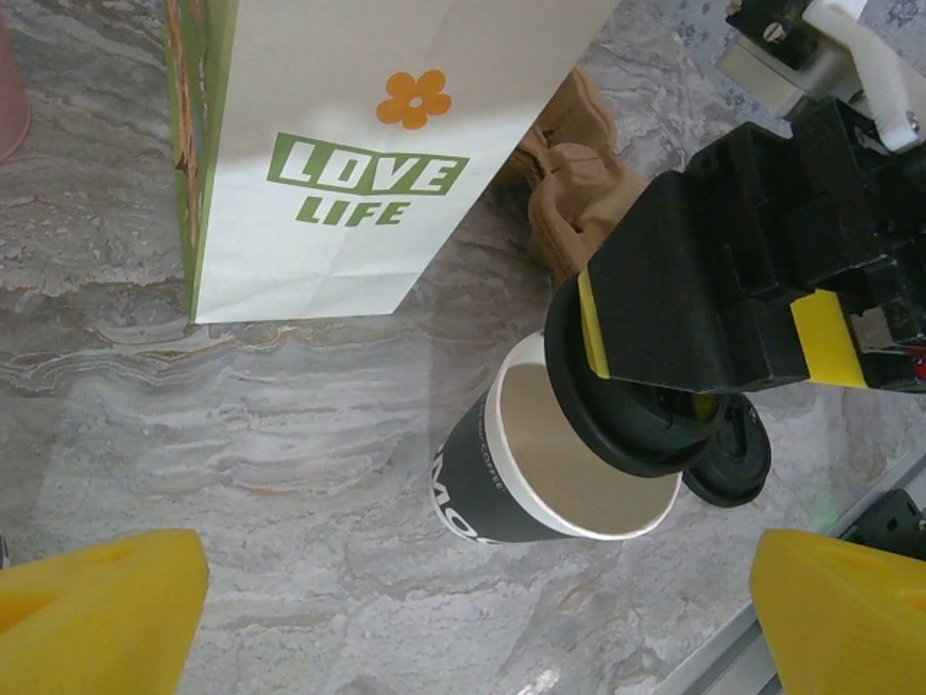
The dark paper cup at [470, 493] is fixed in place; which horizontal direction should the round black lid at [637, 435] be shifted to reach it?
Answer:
Left.
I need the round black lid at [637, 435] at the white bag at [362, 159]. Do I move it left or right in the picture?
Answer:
Left.
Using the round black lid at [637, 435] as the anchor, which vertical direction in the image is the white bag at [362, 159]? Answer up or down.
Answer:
Up.
